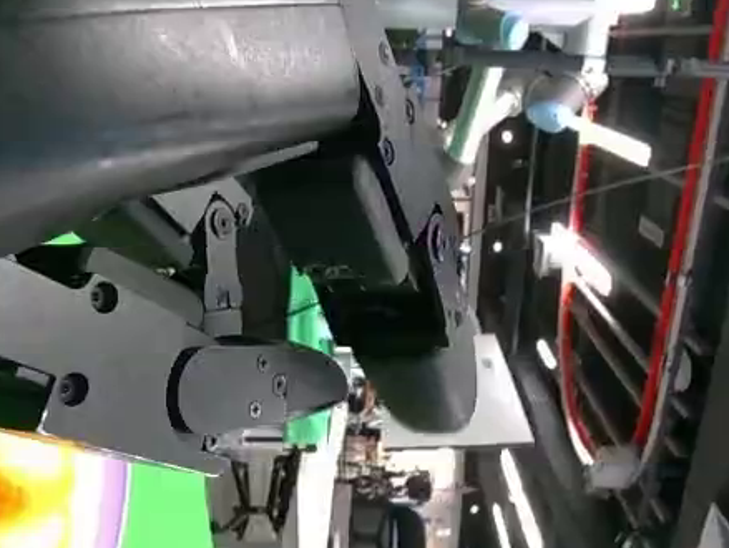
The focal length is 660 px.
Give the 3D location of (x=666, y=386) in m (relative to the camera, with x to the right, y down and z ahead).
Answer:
(2.161, 0.804, 4.607)

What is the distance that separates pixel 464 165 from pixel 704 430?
3.403m

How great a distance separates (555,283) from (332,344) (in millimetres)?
5663

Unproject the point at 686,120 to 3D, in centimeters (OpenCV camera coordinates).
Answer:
(248.9, -119.2, 505.4)

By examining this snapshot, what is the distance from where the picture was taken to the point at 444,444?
1506 millimetres

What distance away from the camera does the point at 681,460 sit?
471.5cm

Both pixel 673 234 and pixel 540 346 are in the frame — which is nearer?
pixel 673 234

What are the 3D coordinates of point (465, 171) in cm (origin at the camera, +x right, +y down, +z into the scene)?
(26.6, -26.9, 173.5)

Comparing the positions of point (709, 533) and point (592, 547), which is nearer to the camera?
point (709, 533)

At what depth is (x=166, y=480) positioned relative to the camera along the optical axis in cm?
58.2

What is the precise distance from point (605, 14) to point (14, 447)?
1878 millimetres

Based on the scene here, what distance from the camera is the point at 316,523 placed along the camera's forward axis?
149.3 centimetres

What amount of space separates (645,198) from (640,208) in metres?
0.110

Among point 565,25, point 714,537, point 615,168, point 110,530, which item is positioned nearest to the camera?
point 110,530

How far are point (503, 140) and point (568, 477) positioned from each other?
3284mm

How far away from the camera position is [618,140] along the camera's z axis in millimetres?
5864

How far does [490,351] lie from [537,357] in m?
4.853

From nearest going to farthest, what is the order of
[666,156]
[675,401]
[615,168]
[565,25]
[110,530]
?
[110,530]
[565,25]
[675,401]
[666,156]
[615,168]

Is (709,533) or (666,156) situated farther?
(666,156)

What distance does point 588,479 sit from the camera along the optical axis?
5.228 m

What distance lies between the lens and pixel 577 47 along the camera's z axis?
181.8cm

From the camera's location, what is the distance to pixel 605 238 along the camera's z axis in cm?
618.2

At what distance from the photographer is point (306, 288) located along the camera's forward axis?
1.080 meters
